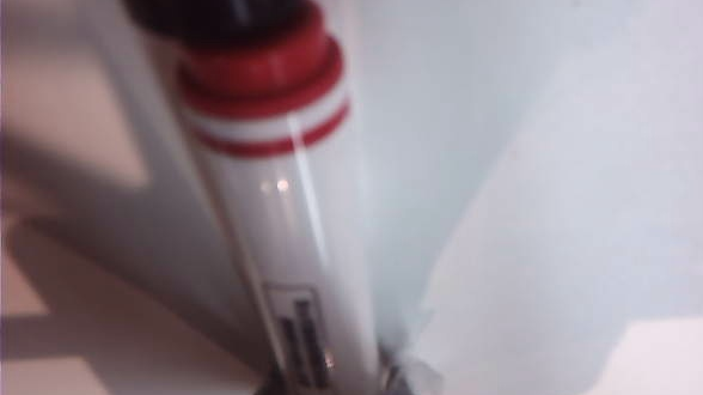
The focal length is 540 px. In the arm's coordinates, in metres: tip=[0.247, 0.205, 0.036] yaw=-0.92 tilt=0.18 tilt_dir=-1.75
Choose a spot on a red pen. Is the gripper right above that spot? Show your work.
Red pen: at (282, 231)
Spot straight below the gripper: (338, 370)
Offset right in the image ≈ -0.004 m
Offset up in the image ≈ 0.044 m
Image right, in the arm's axes = (cos(yaw), sin(yaw)) = (cos(-0.92), sin(-0.92)) = (0.606, -0.796)
Image up, in the arm's axes = (-sin(yaw), cos(yaw)) = (0.796, 0.606)
Move = offset right × image right + offset up × image up = -0.004 × (0.606, -0.796) + 0.044 × (0.796, 0.606) = (0.033, 0.030) m
Target = tip + move = (0.247, 0.205) + (0.033, 0.030) = (0.280, 0.235) m
Length of the move = √(0.033² + 0.030²) = 0.045 m
Lined up (within 0.02 m)? 0.045 ≥ 0.02, so no
